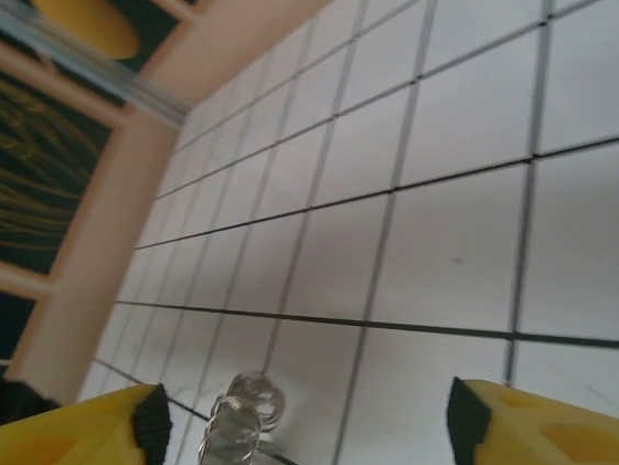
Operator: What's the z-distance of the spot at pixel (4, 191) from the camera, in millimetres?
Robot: about 721 mm
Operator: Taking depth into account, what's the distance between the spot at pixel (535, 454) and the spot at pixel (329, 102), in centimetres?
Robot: about 42.3 cm
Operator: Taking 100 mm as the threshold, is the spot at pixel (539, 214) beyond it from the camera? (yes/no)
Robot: yes
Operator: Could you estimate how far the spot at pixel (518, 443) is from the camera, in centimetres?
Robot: about 6.4 cm
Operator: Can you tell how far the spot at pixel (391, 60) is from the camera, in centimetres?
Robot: about 39.5 cm
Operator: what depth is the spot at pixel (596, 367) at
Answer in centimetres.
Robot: about 18.2 cm
